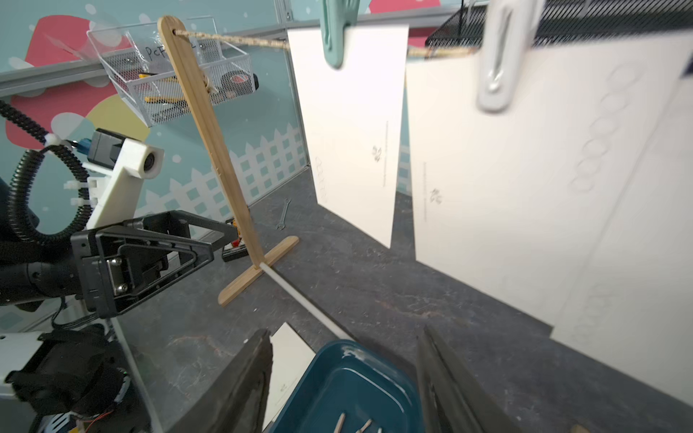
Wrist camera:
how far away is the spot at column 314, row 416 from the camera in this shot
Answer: About 36.7 cm.
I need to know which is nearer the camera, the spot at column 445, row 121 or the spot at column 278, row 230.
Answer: The spot at column 445, row 121.
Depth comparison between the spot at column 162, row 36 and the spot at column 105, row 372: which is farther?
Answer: The spot at column 105, row 372.
